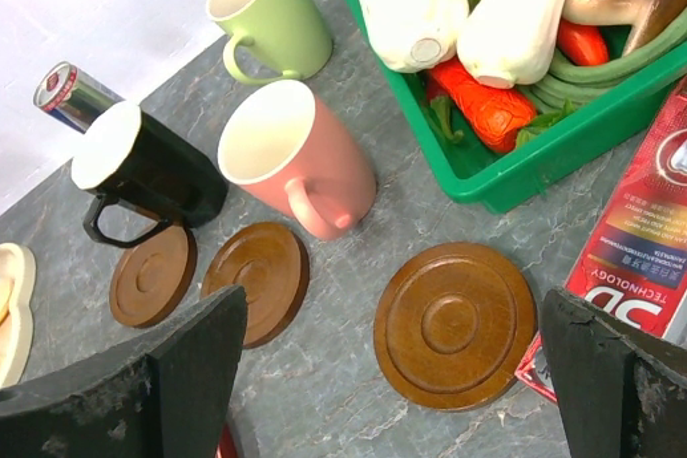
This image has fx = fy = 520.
Suppose the robot spins its wrist half a turn around the camera's viewing axis. Would the black mug seen at (132, 163) then appear left or right of the pink mug seen at (322, 174)?
a. left
b. right
b. right
Which of the two gets the smaller horizontal pixel coordinate, the pink mug seen at (322, 174) or the black mug seen at (132, 163)?
a. the black mug
b. the pink mug
a. the black mug
